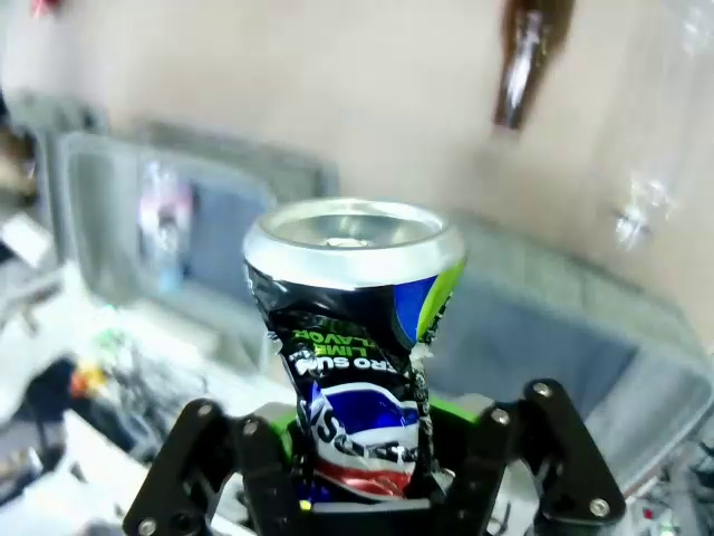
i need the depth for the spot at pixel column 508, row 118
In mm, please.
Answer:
301
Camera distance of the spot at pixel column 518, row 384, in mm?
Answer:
382
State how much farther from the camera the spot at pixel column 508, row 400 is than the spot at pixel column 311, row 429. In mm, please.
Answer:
285
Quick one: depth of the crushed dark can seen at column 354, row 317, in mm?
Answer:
94
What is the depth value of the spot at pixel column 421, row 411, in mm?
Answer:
107
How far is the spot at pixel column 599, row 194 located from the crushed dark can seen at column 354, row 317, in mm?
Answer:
297
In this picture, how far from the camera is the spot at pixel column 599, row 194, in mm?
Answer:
295
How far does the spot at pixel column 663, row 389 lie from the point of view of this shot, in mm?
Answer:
277
